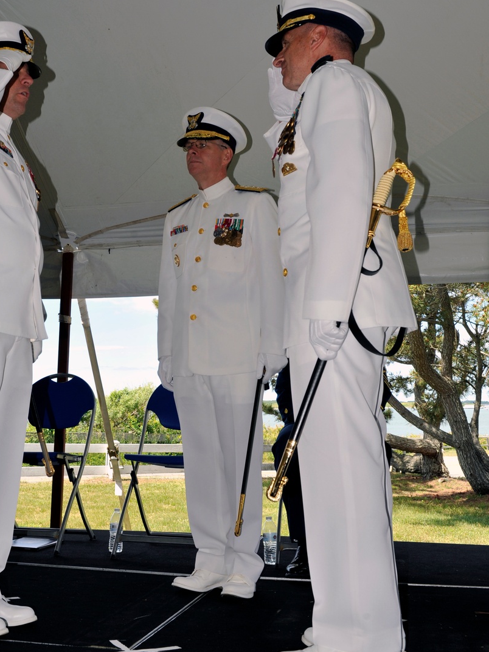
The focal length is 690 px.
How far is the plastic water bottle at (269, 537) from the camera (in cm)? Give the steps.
Opposite edges: (269, 516), (269, 564)
Physical span: about 24.9 cm
Span in the image = 564 - 516 = 48 px
Distance from the camera = focal length * physical span / span in the image = 690 * 24.9 / 48 = 357.9 cm
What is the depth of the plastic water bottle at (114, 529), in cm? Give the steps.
Opposite edges: (116, 508), (116, 552)
Physical span: about 25.3 cm
Span in the image = 552 - 508 = 44 px
Distance from the camera = focal length * physical span / span in the image = 690 * 25.3 / 44 = 396.8 cm
